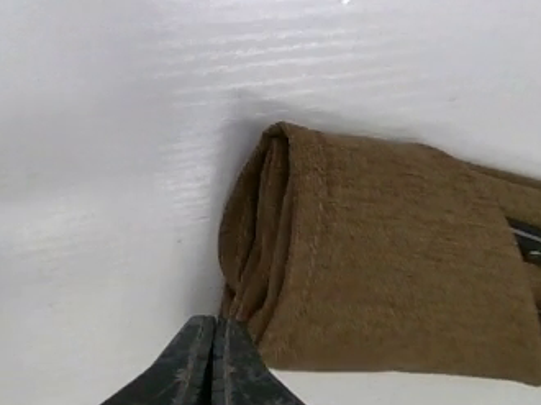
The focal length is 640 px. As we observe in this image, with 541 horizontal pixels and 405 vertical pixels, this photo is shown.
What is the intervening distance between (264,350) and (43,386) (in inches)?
2.98

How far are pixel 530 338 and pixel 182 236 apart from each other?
137mm

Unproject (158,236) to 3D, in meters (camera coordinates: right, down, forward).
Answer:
(-0.036, 0.011, 0.204)

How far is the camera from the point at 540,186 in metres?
0.247

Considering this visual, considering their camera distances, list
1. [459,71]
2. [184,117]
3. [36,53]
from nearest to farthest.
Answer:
[36,53], [184,117], [459,71]

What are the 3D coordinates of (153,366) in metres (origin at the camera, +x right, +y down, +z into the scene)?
(-0.020, 0.028, 0.106)

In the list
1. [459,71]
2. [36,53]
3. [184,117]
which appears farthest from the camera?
[459,71]

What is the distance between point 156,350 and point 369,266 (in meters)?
0.078

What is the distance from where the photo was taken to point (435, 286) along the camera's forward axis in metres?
0.220

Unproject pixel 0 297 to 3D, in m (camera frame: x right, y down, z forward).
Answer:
(-0.083, 0.029, 0.191)

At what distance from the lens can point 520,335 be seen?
0.789 ft

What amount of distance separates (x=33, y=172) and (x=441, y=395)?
0.642ft

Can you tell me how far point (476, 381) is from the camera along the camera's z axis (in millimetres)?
283

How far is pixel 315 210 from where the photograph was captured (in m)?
0.190

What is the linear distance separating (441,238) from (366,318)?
36 millimetres

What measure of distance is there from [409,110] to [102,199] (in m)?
0.106

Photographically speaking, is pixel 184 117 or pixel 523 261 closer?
pixel 184 117

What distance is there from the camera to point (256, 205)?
0.206 m

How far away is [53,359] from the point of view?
204mm

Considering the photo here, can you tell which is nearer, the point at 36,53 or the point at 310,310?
the point at 36,53

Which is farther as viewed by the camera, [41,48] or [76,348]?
[76,348]

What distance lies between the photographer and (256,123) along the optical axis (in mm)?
204

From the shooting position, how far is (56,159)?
0.604 ft
